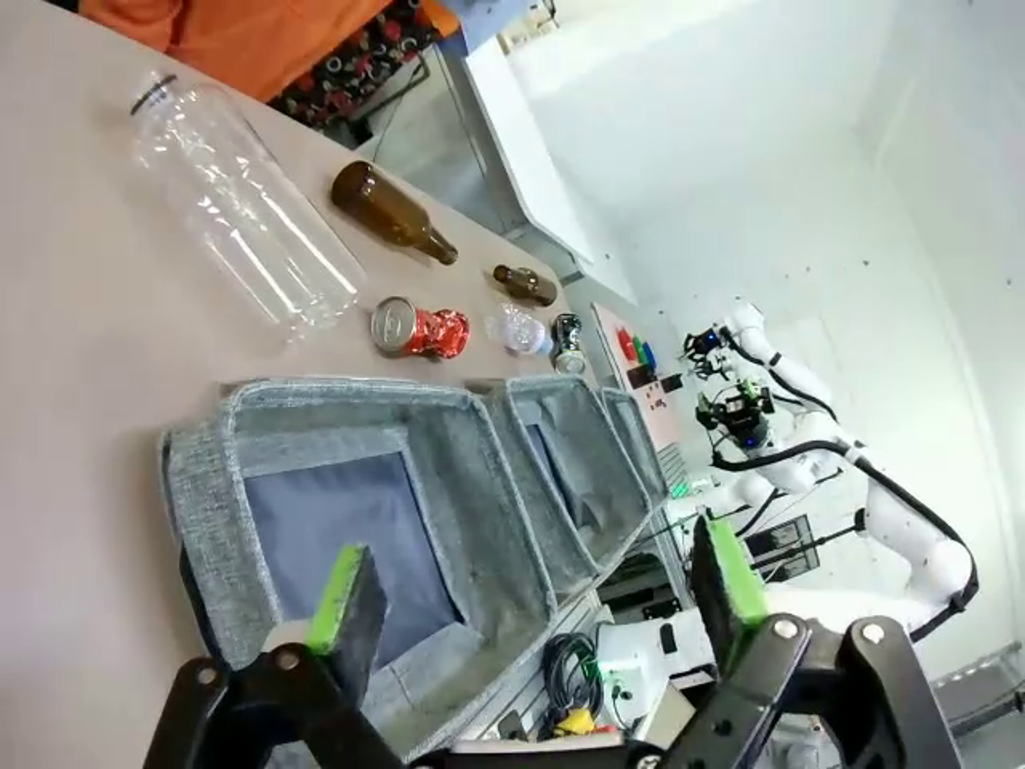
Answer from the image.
**Question:** Which has more distance from the camera: the dark can seen at (567, 327) or the crushed red can seen at (404, 329)?
**Answer:** The dark can.

**Question:** the brown bottle seen at (361, 191), width
**Answer:** ~5.3 cm.

**Question:** Tell me the distance from the viewpoint to the brown bottle seen at (361, 191).
**Answer:** ~54.7 cm.

